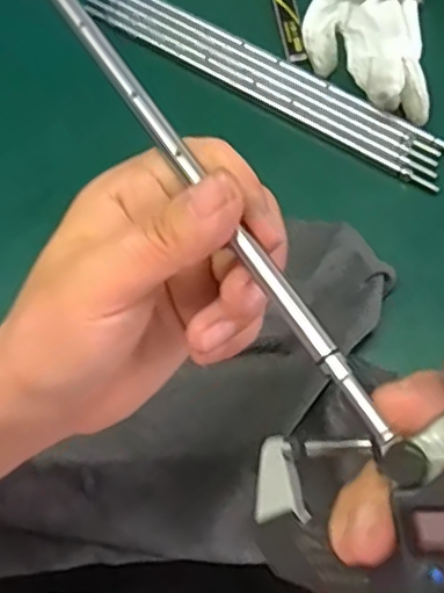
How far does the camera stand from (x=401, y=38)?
0.448 meters

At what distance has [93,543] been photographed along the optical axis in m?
0.346

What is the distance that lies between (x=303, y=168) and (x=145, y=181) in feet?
0.764

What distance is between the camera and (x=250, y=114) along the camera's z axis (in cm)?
44.7

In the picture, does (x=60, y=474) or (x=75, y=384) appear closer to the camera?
(x=75, y=384)

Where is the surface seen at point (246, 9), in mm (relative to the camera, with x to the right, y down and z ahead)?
(18, -207, 482)

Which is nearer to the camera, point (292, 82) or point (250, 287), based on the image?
point (250, 287)

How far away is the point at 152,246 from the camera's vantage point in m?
0.201

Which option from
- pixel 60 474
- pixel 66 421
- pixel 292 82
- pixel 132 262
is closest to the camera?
pixel 132 262

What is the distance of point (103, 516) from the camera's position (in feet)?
1.150

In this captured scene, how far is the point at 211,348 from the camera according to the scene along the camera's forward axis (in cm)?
22.3

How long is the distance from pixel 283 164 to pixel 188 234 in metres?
0.254

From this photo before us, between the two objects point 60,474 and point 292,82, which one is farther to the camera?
point 292,82

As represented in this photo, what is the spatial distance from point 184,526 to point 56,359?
6.59 inches

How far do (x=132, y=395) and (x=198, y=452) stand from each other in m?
0.125

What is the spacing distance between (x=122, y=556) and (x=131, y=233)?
19.9cm

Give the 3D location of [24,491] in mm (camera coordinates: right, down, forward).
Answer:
(-94, 94, 357)

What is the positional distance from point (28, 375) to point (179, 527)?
0.163 metres

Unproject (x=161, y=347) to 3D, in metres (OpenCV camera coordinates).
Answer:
(-0.021, 0.018, 0.251)

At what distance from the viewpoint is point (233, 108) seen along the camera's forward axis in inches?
17.71

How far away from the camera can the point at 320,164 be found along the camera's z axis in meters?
0.434

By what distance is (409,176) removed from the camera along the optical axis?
1.374 feet

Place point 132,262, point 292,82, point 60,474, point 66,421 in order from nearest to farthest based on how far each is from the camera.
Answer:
point 132,262 → point 66,421 → point 60,474 → point 292,82
